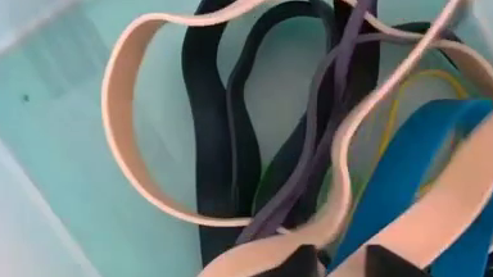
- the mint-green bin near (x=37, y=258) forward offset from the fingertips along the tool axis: 42 mm
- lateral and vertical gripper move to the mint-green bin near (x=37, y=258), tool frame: 110 mm to the left / 24 mm down
